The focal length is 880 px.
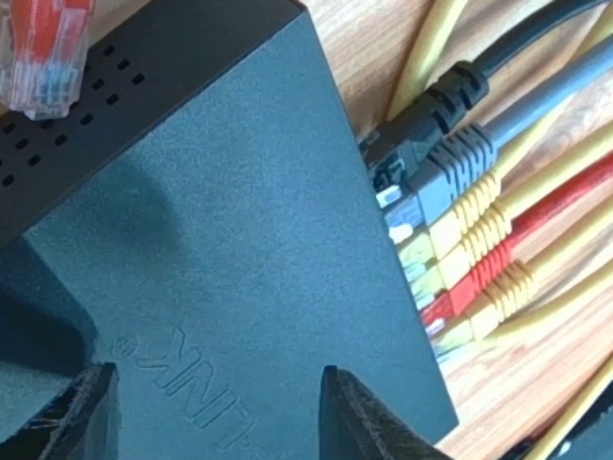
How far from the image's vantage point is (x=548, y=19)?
7.67 inches

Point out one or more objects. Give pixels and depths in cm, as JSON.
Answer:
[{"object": "seated plugs", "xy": [443, 222], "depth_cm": 20.2}]

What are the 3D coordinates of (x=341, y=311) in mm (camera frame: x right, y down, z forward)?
(7, 17, 184)

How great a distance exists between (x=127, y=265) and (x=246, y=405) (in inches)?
2.20

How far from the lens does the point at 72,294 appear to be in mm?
136

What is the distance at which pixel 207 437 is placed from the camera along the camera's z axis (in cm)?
18.2

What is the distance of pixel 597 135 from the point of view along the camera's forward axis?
24.0cm

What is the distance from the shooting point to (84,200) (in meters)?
0.128

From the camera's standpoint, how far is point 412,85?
7.48 inches

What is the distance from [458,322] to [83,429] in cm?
14.4

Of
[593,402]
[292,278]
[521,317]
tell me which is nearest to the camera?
[292,278]

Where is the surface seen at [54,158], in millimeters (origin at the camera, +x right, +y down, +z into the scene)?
(-38, -11, 130)

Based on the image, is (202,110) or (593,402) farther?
(593,402)

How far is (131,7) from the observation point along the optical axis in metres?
0.143

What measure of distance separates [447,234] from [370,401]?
8.7 cm

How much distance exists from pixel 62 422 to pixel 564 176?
16.0 cm

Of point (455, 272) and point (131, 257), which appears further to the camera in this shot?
point (455, 272)

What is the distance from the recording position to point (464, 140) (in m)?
0.195
